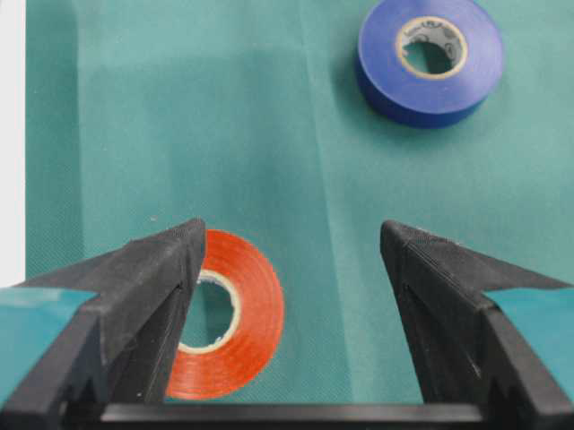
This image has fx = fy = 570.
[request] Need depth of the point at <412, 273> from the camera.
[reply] Approximately 132 mm.
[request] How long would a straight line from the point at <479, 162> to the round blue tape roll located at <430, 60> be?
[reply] Approximately 64 mm.
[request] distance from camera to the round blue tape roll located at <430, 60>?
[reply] Approximately 314 mm.
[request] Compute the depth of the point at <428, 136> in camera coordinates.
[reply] Approximately 299 mm.
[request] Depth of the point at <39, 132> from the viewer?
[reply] Approximately 295 mm.
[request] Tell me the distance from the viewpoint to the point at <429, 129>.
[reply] Approximately 300 mm.
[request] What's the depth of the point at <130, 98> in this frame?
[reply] Approximately 302 mm.
